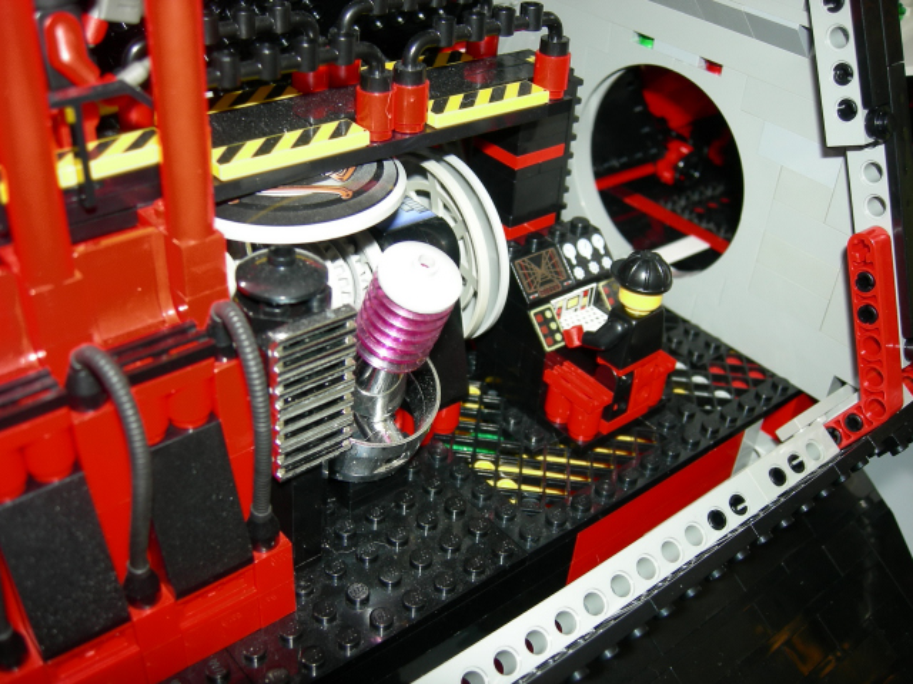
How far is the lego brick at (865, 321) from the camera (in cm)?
23.3
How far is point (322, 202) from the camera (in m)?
0.188
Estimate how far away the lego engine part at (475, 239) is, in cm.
23.2
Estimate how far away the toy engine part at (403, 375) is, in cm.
18.5
